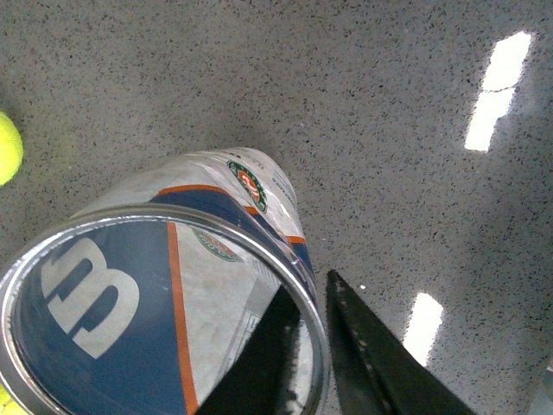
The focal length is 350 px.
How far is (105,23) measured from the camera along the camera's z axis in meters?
0.25

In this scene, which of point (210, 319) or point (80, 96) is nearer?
point (210, 319)

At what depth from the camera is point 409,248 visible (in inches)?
10.93

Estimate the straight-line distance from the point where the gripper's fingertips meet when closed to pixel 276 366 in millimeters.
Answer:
39

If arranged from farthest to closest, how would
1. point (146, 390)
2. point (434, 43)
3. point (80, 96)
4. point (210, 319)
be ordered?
point (80, 96) > point (434, 43) > point (210, 319) > point (146, 390)

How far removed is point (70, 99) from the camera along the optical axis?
0.27 metres

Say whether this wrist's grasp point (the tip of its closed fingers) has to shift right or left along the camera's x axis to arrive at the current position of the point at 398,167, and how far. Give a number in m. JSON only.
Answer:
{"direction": "right", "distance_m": 0.085}

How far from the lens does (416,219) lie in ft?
0.89

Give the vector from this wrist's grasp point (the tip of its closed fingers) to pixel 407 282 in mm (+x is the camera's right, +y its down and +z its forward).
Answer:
(100, 36, 182)

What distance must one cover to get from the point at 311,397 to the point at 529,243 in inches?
10.44

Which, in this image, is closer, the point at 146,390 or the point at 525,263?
the point at 146,390

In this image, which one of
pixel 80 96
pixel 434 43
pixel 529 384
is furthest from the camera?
pixel 529 384

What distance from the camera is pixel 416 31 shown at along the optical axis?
0.797ft

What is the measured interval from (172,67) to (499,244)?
0.29 metres

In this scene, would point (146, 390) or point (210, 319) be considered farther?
point (210, 319)

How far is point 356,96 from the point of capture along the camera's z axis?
0.25 meters

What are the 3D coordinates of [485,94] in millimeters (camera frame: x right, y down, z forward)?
(153, -86, 250)

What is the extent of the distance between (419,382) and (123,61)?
0.28 meters

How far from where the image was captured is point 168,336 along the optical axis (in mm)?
126

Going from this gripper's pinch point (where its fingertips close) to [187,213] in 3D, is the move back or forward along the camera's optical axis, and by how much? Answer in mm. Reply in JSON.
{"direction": "back", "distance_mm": 28}

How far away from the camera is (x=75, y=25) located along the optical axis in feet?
0.84

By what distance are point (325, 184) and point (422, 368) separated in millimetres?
211

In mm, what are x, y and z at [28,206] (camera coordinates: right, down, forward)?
(-209, -5, 289)

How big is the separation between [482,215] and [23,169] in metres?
0.37

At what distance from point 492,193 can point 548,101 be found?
7.5 cm

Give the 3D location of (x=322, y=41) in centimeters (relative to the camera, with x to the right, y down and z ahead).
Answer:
(3.4, -12.4, 24.8)

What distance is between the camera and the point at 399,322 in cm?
29.2
